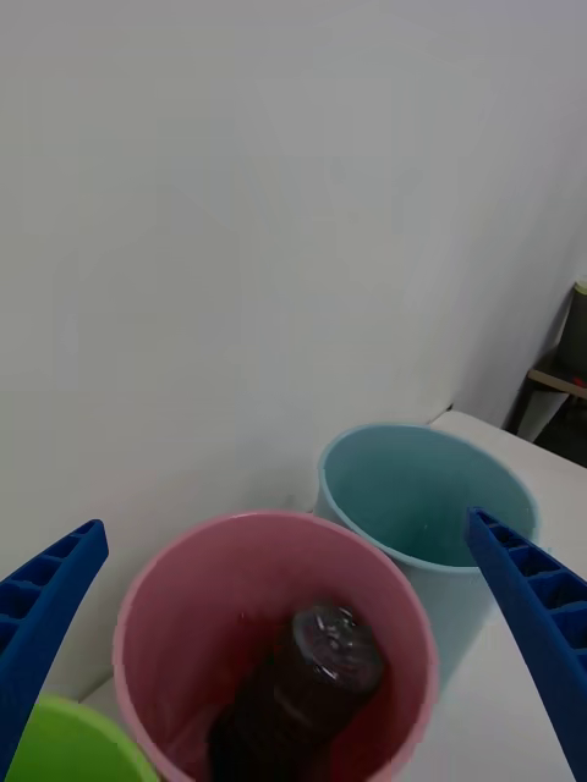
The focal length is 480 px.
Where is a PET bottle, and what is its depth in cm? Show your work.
Pixel: (305, 686)
Edge pixels: (252, 672), (337, 736)
Apparent span = sqrt((337 - 252)**2 + (736 - 672)**2) = 106 px
Physical span ~ 6.7 cm
Distance from the camera = focal length * physical span / apparent span = 480 * 6.7 / 106 = 30.3 cm
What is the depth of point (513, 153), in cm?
65.7
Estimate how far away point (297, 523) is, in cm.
32.4
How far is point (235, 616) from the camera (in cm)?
35.6
